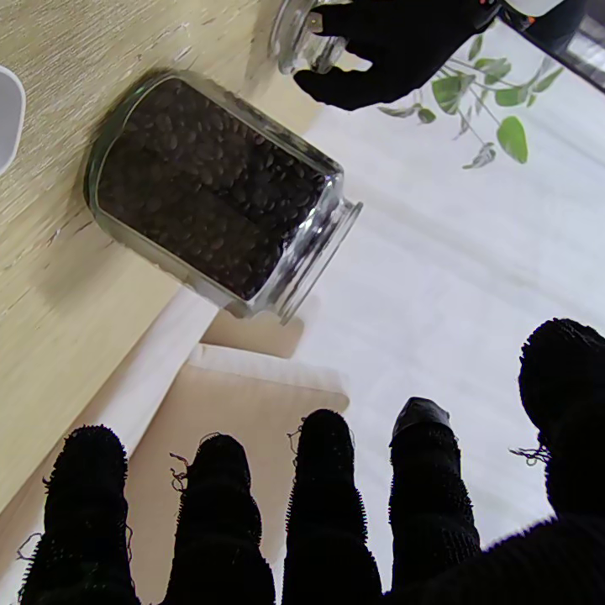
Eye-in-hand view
Prompt: Would you mind estimating how wide the jar at (213, 192) is, in cm? Leave out the unit.
Response: 14.3

Prompt: Say the depth of the jar at (213, 192). [cm] Leave out the unit.
Response: 25.0

